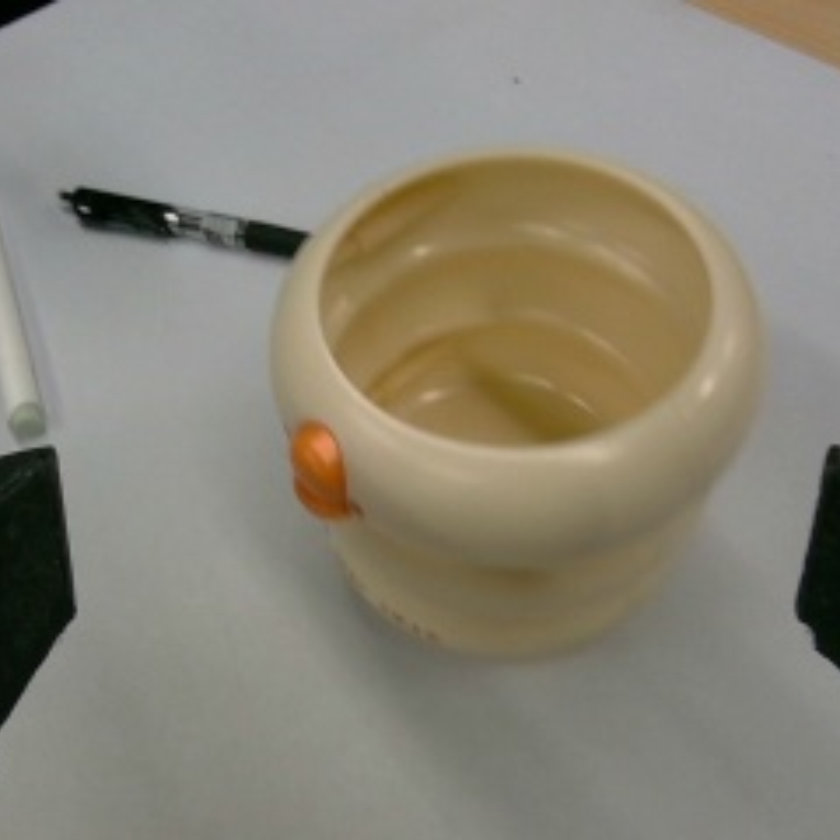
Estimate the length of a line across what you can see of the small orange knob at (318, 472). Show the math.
Physical size ~ 2.0 cm
Opposite edges: (303, 421), (332, 518)
Size in pixels = sqrt((332 - 303)**2 + (518 - 421)**2) = 101 px
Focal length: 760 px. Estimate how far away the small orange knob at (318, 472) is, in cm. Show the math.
Distance = focal length * physical size / size in pixels = 760 * 2.0 / 101 = 15.0 cm
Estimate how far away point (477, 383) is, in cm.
21.9
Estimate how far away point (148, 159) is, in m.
0.346
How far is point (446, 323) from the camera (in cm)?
20.2
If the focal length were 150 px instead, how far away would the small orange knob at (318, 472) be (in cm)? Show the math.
Distance = focal length * physical size / size in pixels = 150 * 2.0 / 101 = 3.0 cm
